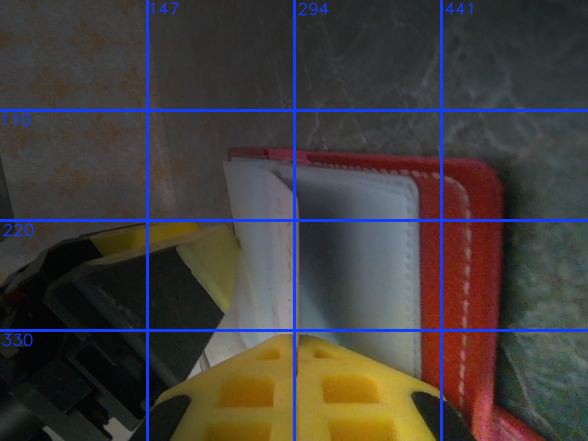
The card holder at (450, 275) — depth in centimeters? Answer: 6.0 cm
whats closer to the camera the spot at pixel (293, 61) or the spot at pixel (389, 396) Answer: the spot at pixel (389, 396)
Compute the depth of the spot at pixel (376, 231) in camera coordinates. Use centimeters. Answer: 7.6 cm
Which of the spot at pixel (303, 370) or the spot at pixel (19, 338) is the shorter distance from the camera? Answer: the spot at pixel (303, 370)
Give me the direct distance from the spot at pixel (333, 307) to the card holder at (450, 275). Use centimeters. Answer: 4.5 cm
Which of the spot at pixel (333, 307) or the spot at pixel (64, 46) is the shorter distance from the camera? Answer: the spot at pixel (333, 307)
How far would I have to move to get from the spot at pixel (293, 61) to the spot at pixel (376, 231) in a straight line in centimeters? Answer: 6.5 cm
